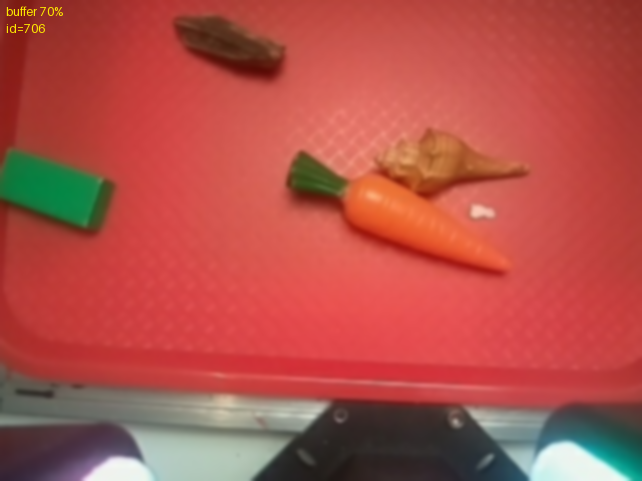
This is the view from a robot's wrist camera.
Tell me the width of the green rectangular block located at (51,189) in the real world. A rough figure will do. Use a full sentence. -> The real width of the green rectangular block located at (51,189) is roughly 0.03 m.
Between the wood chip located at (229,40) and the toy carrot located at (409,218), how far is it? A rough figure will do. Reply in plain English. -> Straight-line distance, the toy carrot located at (409,218) to the wood chip located at (229,40): 0.15 m.
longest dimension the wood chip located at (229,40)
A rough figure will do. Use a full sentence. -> In real life, the wood chip located at (229,40) is about 0.07 m long.
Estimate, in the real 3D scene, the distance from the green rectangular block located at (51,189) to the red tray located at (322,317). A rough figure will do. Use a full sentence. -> The distance separating the green rectangular block located at (51,189) and the red tray located at (322,317) is roughly 0.17 m.
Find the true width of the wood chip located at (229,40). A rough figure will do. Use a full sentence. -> A gripper closing on the wood chip located at (229,40) needs an opening of about 0.02 m.
